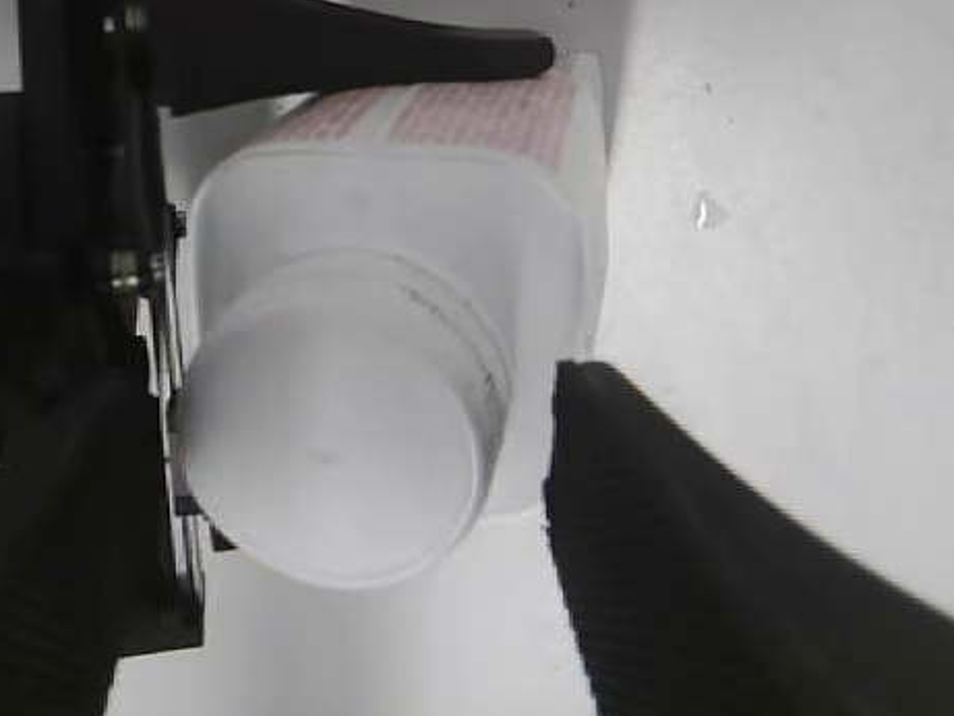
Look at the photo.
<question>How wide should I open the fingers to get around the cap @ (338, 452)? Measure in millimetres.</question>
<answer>About 34 millimetres.</answer>
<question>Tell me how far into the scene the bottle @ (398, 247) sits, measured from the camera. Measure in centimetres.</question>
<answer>About 11.8 centimetres.</answer>
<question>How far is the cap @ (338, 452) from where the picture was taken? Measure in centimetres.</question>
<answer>About 10.9 centimetres.</answer>
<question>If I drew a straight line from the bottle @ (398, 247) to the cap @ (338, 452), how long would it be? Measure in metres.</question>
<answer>About 0.024 metres.</answer>
